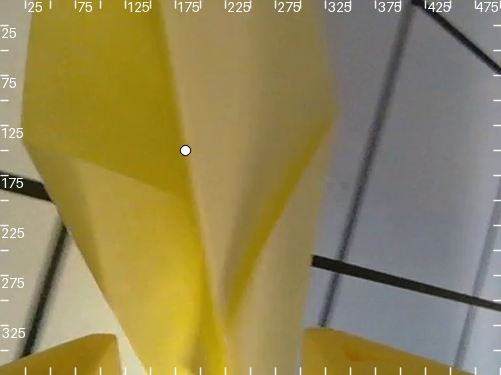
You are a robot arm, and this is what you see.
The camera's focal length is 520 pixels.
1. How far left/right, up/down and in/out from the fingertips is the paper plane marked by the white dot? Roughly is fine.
1 cm left, 2 cm up and 5 cm forward.
